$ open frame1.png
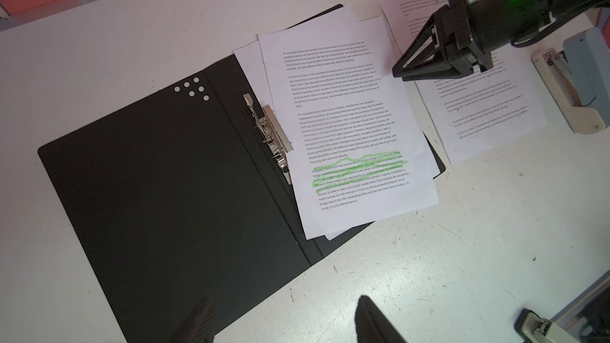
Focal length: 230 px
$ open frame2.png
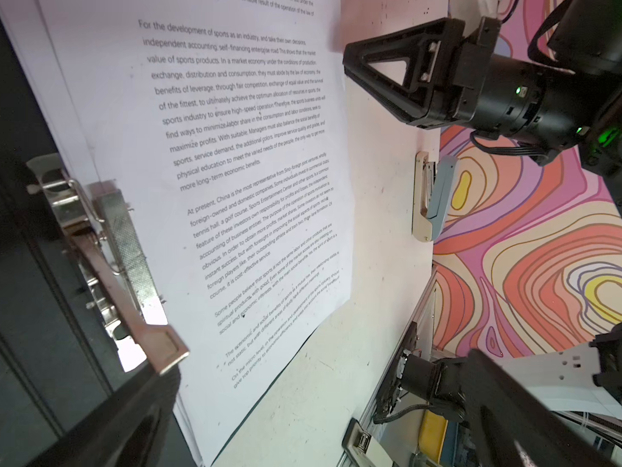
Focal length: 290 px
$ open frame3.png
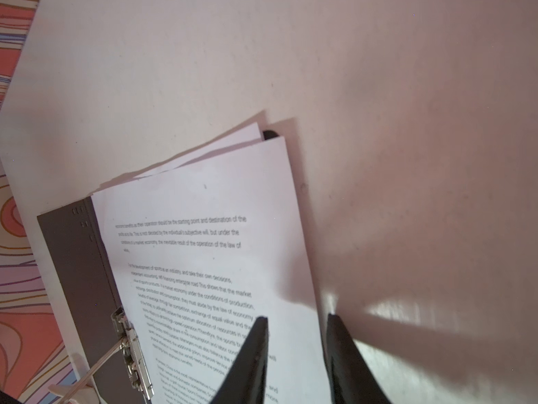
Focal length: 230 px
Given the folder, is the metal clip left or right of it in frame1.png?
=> Right.
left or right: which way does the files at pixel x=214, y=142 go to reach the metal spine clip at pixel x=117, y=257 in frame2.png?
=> Left.
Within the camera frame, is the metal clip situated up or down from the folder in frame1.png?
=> Up.
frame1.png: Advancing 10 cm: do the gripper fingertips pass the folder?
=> Nope.
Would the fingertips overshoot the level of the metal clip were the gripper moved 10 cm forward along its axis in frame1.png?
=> Nope.
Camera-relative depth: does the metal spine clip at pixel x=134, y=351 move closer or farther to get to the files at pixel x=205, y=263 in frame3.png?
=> Closer.
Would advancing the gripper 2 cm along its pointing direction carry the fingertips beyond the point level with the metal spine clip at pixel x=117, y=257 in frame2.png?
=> Nope.
